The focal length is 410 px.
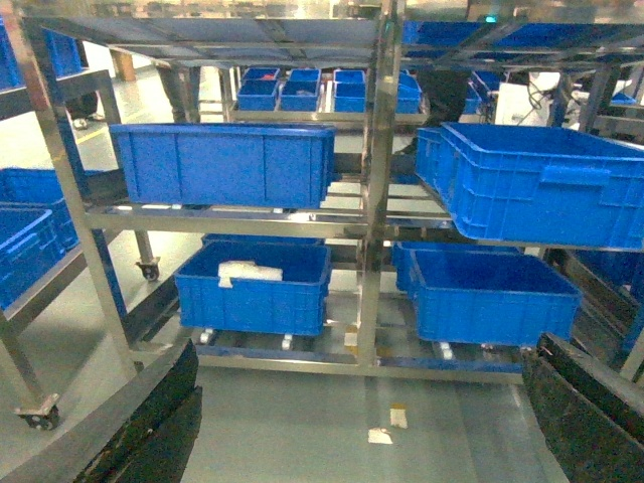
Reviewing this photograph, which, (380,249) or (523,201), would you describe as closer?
(523,201)

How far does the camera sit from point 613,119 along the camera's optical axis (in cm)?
124.5

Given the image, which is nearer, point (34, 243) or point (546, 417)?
point (546, 417)

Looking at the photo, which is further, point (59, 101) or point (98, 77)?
point (98, 77)

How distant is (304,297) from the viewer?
43.91 inches

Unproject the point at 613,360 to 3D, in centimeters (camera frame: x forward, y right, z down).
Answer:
(107.6, 75.3, 28.9)

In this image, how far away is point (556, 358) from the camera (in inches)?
3.54

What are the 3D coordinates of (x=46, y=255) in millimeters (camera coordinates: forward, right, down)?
(1204, -842, 8)

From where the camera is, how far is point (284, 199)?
0.911 meters

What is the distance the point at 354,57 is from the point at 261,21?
43.1 centimetres

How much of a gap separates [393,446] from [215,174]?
889mm

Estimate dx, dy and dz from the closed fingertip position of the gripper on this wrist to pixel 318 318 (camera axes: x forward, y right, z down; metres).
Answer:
(1.044, -0.042, 0.164)

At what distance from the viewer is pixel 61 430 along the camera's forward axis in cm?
119.6

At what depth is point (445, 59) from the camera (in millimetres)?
1097

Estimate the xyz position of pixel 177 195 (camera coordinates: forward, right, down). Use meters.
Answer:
(0.925, -0.347, -0.129)

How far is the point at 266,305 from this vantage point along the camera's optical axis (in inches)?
44.65

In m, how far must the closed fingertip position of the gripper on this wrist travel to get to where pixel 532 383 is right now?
0.043

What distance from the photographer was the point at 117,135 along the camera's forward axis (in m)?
0.890

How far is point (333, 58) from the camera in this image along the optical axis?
3.726 ft

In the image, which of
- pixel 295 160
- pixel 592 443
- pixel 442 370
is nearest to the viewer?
pixel 592 443

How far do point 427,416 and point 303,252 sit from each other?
0.654 m

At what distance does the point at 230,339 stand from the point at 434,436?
2.218 feet

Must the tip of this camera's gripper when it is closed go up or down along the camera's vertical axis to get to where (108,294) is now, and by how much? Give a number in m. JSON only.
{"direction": "down", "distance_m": 0.082}

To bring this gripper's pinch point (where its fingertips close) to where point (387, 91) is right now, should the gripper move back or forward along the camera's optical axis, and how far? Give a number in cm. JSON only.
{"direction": "forward", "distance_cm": 63.0}

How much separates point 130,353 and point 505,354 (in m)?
1.075

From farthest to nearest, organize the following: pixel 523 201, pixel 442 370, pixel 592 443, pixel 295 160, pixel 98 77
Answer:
pixel 98 77, pixel 442 370, pixel 295 160, pixel 523 201, pixel 592 443

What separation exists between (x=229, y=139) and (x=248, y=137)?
4.0 cm
